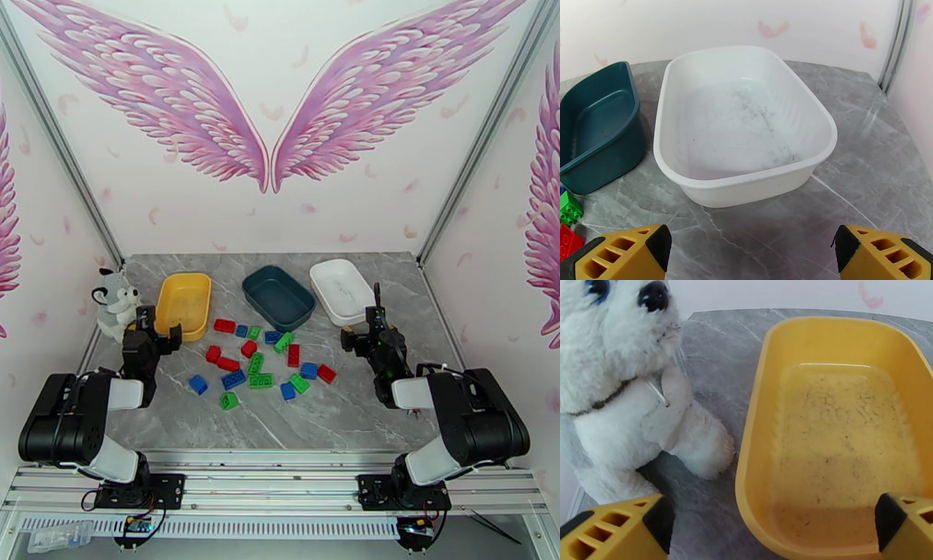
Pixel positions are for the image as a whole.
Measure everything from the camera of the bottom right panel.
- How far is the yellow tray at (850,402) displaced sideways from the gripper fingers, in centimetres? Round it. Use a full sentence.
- The off-center distance of the yellow tray at (850,402) from the gripper centerline is 8 cm right.
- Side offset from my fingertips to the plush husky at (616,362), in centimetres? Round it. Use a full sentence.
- The lateral shift required before the jaws line up with the plush husky at (616,362) is 8 cm left.
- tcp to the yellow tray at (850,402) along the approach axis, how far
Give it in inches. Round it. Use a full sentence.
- Only counting the approach direction, the yellow tray at (850,402) is forward of the fingertip plane by 6 in.
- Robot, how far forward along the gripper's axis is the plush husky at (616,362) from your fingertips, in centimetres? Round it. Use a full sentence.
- Depth-wise, along the approach, the plush husky at (616,362) lies in front of the fingers by 3 cm.
